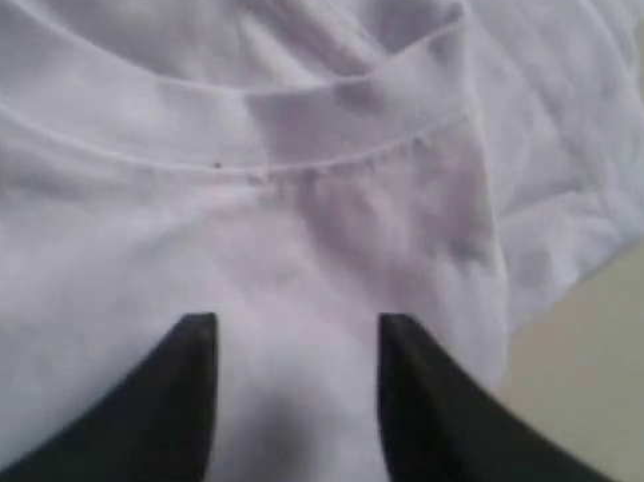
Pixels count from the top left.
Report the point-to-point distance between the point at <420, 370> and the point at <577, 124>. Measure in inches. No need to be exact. 4 inches
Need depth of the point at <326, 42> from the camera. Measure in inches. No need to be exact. 6 inches
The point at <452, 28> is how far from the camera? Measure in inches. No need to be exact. 6 inches
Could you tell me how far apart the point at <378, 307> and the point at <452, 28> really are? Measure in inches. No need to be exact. 3 inches
